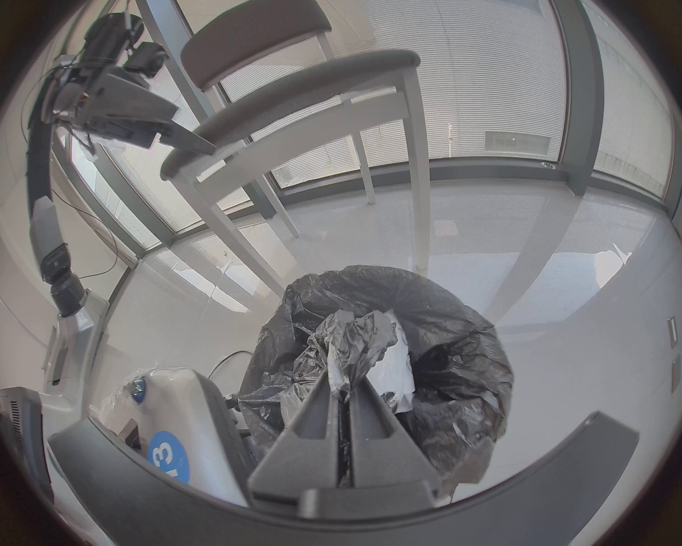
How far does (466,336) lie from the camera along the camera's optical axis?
13.5 centimetres

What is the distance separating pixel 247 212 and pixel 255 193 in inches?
10.22

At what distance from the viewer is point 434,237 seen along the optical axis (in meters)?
0.505

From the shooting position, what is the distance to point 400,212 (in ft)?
2.039

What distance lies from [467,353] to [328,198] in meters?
0.850

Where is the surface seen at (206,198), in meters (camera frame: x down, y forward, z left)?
(-0.109, 0.218, 0.195)

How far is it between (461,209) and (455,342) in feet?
1.861

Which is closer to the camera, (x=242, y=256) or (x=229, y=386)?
(x=242, y=256)

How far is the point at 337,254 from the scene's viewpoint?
59.5 cm

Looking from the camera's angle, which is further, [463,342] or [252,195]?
[252,195]

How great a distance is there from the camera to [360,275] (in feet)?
0.683

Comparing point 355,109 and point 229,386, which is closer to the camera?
point 355,109

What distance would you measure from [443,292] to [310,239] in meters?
0.589

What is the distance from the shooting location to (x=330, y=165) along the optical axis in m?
0.773

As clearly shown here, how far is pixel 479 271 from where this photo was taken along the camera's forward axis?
0.396 metres

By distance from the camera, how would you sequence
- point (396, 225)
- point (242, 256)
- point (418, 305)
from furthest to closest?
point (396, 225)
point (242, 256)
point (418, 305)

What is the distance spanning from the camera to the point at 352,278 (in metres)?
0.210

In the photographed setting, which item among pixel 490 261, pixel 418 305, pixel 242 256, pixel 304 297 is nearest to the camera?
pixel 418 305

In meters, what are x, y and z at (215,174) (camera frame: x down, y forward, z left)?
(-0.136, 0.203, 0.174)

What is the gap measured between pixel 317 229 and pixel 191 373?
0.614m

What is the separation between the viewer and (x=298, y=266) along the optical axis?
2.044ft

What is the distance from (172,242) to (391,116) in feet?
6.861

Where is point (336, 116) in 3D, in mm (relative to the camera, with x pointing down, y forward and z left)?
(-196, 187, 7)
